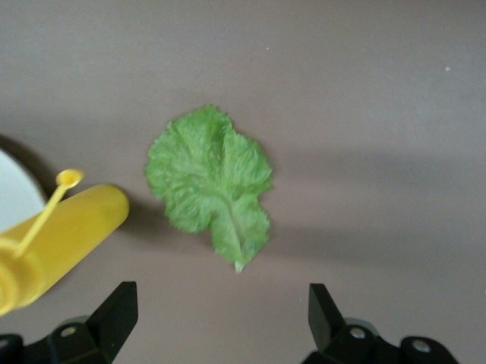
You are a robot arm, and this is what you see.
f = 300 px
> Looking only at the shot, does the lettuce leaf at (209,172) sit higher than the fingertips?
Yep.
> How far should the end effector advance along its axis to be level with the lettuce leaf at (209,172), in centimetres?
The lettuce leaf at (209,172) is 12.5 cm ahead.
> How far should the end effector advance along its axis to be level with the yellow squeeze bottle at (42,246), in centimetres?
The yellow squeeze bottle at (42,246) is 2.2 cm ahead.
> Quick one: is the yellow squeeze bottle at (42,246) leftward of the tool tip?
yep
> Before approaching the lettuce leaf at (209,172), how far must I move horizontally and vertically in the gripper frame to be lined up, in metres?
The sideways and vertical offset from the gripper's axis to the lettuce leaf at (209,172) is 0.021 m to the left and 0.056 m up.
